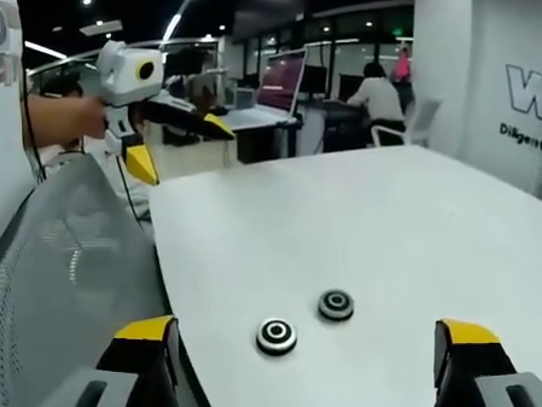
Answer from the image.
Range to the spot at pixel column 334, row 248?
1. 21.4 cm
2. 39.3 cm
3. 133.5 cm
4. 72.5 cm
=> 2. 39.3 cm
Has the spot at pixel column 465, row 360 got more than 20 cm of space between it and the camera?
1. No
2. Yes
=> 1. No
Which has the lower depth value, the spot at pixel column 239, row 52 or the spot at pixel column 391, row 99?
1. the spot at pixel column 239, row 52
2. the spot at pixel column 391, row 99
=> 2. the spot at pixel column 391, row 99
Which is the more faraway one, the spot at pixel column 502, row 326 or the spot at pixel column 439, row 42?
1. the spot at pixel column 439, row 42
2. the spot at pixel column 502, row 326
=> 1. the spot at pixel column 439, row 42
